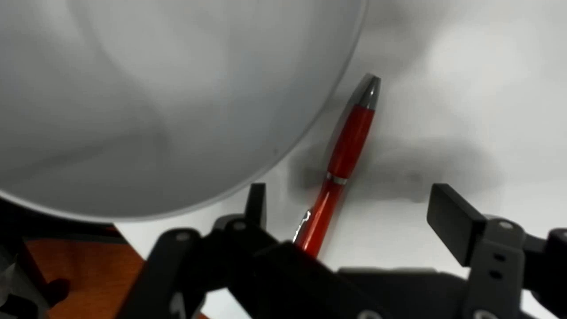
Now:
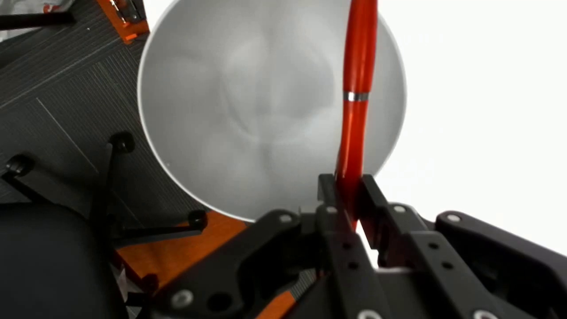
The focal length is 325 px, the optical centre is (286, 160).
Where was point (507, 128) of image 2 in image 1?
[539, 158]
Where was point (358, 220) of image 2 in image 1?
moved
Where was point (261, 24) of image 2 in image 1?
out of view
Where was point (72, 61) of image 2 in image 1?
hidden
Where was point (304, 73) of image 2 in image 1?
out of view
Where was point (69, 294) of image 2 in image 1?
out of view
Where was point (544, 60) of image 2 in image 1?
out of view
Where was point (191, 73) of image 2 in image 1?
out of view
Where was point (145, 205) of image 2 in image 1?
hidden
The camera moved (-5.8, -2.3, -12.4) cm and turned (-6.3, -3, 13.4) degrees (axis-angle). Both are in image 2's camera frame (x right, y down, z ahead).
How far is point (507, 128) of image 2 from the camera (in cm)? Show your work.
In image 1: (539, 158)
Lens distortion: small
Without the rotation = (539, 158) rotated by (6.3, 3, -13.4) degrees = (560, 57)
Shift in y = 57 - 128 = -71 px
Pixels from centre = 57 - 160 = -103 px
Depth = (focal length · move down - pixels from centre · move ahead) / shift = (325 · (-2.3) - (-103) · (-12.4)) / (-71) = (-747.5 - 1277.2) / (-71) = -2024.7 / (-71) = 28.5 cm
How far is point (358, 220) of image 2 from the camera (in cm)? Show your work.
In image 1: it moved, so can't triangulate
Depth ≈ 16.4 cm
